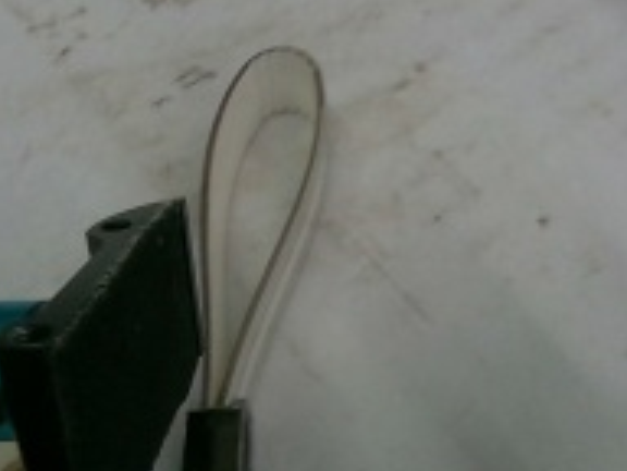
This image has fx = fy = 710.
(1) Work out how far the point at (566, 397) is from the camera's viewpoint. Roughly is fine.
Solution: ~12 centimeters
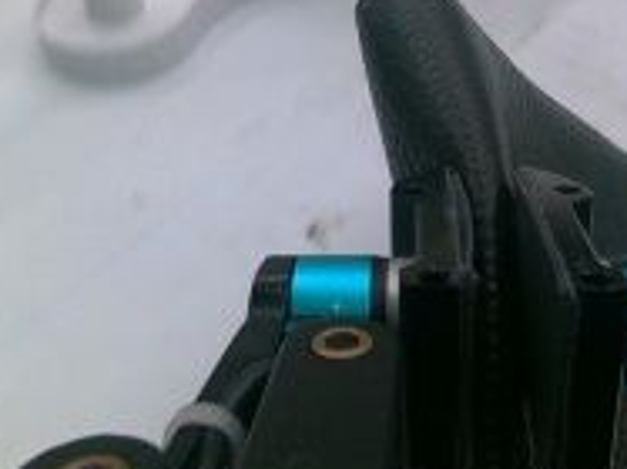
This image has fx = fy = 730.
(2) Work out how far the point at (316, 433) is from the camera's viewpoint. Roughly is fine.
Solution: ~6 centimeters
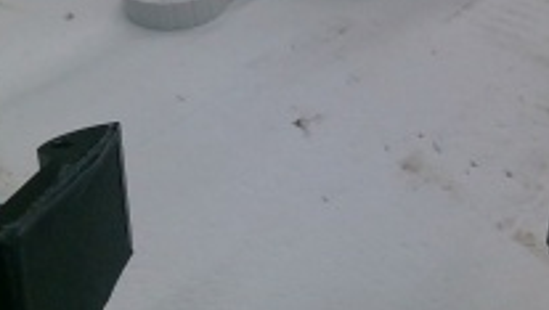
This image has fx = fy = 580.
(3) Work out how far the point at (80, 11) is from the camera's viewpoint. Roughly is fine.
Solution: ~33 centimeters
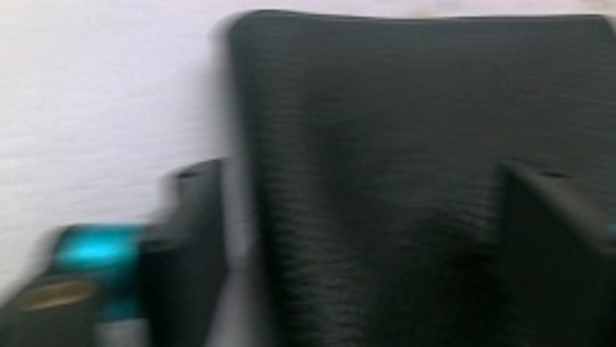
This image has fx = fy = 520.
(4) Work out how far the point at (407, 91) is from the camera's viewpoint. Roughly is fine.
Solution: ~12 centimeters
